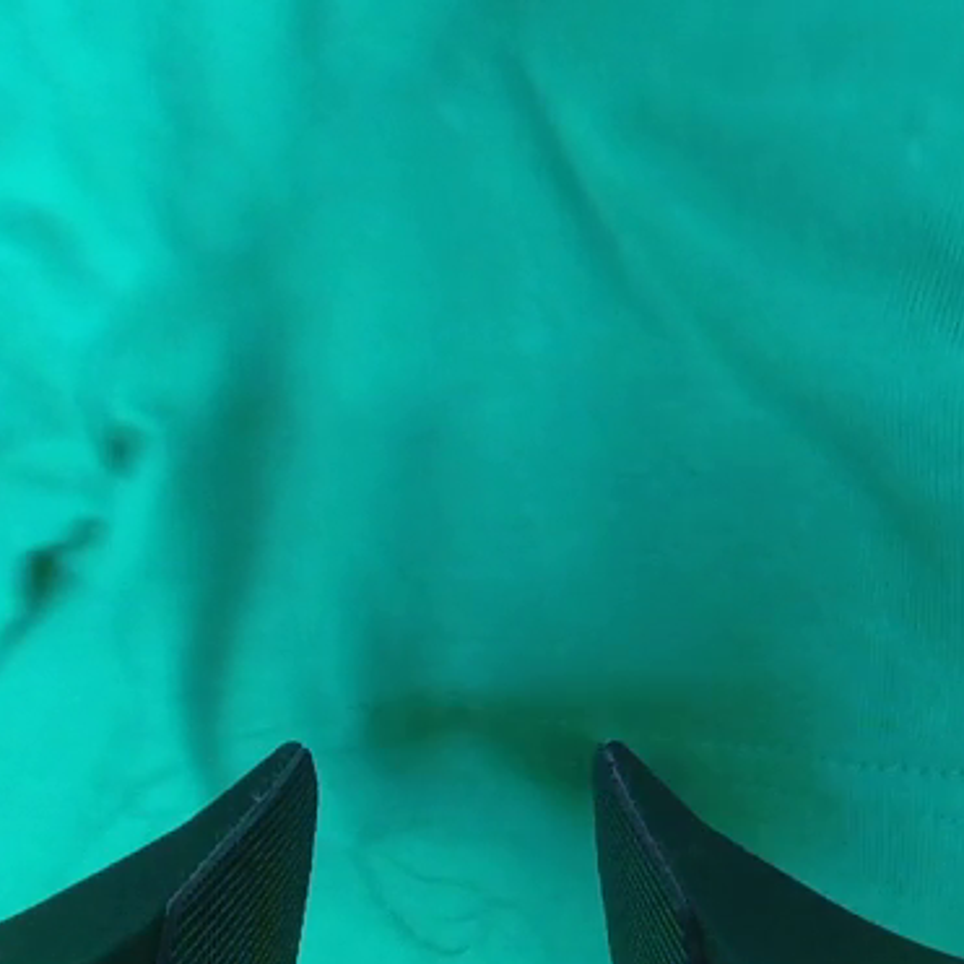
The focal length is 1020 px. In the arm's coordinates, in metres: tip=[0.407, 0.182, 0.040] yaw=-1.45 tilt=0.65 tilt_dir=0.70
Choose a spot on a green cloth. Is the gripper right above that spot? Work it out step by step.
Green cloth: at (780, 396)
Where the gripper would land: (499, 711)
Offset right in the picture ≈ 0.041 m
Offset up in the picture ≈ 0.051 m
Picture right, in the arm's axes = (cos(yaw), sin(yaw)) = (cos(-1.45), sin(-1.45)) = (0.121, -0.993)
Picture up, in the arm's axes = (-sin(yaw), cos(yaw)) = (0.993, 0.121)
Move = offset right × picture right + offset up × picture up = 0.041 × (0.121, -0.993) + 0.051 × (0.993, 0.121) = (0.056, -0.035) m
Target = tip + move = (0.407, 0.182) + (0.056, -0.035) = (0.463, 0.147) m
Length of the move = √(0.056² + (-0.035)²) = 0.066 m
Lined up (within 0.02 m)? 0.066 ≥ 0.02, so no
